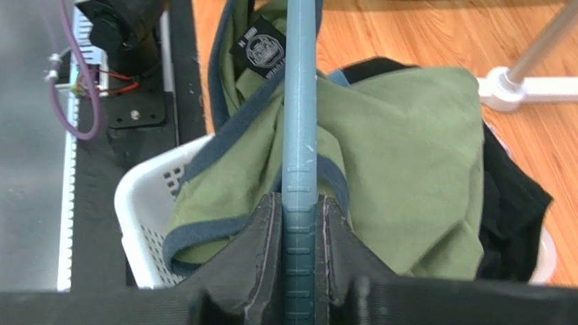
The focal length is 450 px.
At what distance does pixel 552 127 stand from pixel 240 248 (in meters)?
0.632

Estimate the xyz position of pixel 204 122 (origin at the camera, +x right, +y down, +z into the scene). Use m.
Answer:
(-0.108, -0.052, 0.574)

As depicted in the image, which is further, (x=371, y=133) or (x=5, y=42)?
(x=5, y=42)

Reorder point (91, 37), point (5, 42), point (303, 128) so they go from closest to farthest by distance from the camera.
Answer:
point (303, 128), point (91, 37), point (5, 42)

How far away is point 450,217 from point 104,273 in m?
0.353

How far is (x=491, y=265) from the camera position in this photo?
367 millimetres

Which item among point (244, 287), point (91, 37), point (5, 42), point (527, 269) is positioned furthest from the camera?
point (5, 42)

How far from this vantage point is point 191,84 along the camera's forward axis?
23.66 inches

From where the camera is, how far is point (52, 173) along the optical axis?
0.521 metres

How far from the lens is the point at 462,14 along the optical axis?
0.694 m

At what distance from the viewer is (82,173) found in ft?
1.706

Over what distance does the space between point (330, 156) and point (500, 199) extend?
6.86 inches

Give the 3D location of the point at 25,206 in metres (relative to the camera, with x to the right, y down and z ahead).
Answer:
(-0.292, 0.049, 0.500)

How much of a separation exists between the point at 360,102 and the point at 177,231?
0.183m

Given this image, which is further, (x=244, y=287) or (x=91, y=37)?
(x=91, y=37)

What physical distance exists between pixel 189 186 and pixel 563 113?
534 millimetres

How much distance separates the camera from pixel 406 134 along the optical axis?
321 millimetres

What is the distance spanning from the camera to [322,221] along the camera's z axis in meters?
0.117

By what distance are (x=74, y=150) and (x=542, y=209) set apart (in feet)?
1.652

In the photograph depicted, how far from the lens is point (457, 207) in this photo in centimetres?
31.4

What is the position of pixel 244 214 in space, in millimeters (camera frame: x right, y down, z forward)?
(-36, 42, 360)

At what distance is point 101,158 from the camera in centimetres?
53.0

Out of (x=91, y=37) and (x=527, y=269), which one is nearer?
(x=527, y=269)
